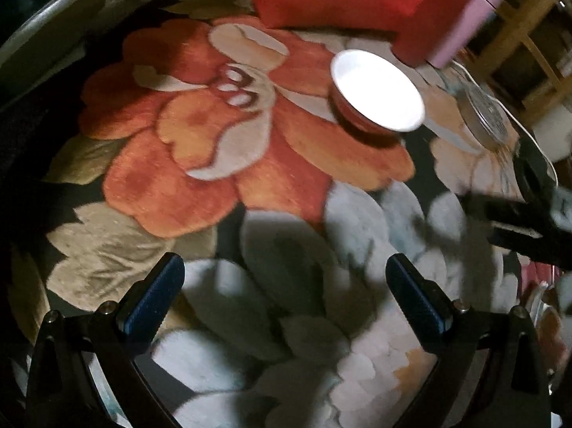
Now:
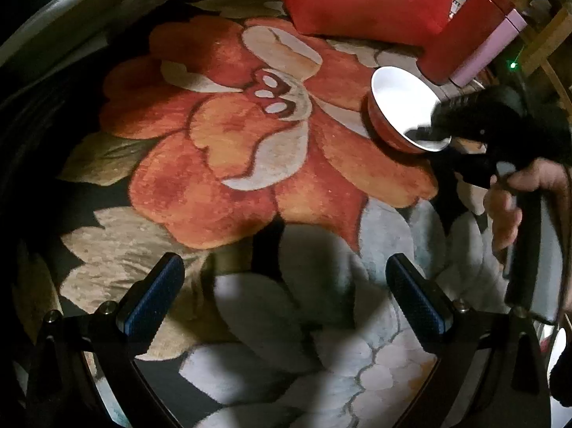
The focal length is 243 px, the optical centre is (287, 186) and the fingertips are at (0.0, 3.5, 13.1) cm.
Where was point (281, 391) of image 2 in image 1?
[253, 379]
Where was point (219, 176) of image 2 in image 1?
[184, 168]
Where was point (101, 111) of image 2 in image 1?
[80, 117]
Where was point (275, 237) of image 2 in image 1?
[238, 223]
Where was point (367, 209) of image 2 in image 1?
[333, 192]
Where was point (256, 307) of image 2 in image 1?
[224, 293]
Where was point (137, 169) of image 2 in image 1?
[111, 167]
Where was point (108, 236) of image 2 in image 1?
[86, 230]
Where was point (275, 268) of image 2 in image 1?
[238, 253]
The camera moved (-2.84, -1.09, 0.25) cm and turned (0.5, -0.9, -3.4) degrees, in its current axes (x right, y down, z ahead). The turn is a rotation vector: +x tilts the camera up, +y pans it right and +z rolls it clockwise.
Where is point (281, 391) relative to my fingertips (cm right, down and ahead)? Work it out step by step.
In image 1: (253, 379)
Lens distortion: too large to triangulate
Depth by eye ≈ 14.0 cm
Right of the camera ≈ -0.5 cm
Down from the camera ≈ 16.1 cm
Offset = (right, down, depth) − fingertips = (-0.5, 16.1, 14.0) − (0.0, 3.5, 13.1) = (-0.5, 12.6, 0.9) cm
Between the fingers? no
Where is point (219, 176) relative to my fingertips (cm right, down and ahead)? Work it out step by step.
In image 1: (184, 168)
Lens distortion: too large to triangulate
Depth by eye ≈ 19.2 cm
Right of the camera ≈ -5.6 cm
Down from the camera ≈ -0.8 cm
Offset = (right, down, depth) − fingertips = (-5.6, -0.8, 19.2) − (0.0, 3.5, 13.1) = (-5.6, -4.3, 6.1) cm
Between the fingers? no
